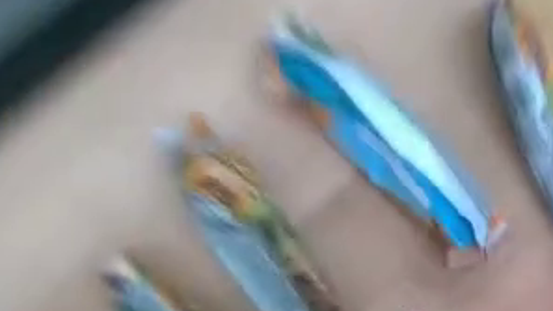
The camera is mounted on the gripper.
<question>How far is the point at (503,92) from where the picture was taken (mm)? Tell me briefly.</question>
<answer>Approximately 276mm.</answer>
<question>How far into the scene is the point at (475,110), counting from the camera (mm)? Tell me briefly.</question>
<answer>Estimated at 277mm.</answer>
<question>What's the depth of the point at (131,146) in this frame (mm)? Tell me briefly.</question>
<answer>Roughly 265mm from the viewpoint.</answer>
<question>Depth estimate for the point at (239,265), please. Report lengths in mm. Tell me briefly.</question>
<answer>About 239mm.</answer>
<question>Taking 200mm as the threshold, is the point at (378,62) beyond it from the camera?</question>
<answer>Yes</answer>
<question>When you look at this photo, can you tell me which of the two, the point at (185,95) or the point at (280,291), is positioned farther away from the camera that took it? Tell me briefly.</question>
<answer>That would be the point at (185,95).</answer>
